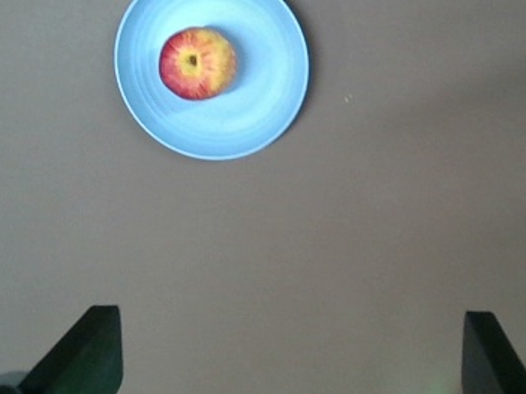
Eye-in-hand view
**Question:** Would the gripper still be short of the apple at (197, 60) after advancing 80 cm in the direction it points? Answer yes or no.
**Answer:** No

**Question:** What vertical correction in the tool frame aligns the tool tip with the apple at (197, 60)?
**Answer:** Up 9.0 cm

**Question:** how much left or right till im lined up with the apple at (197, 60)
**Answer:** Left 11.8 cm

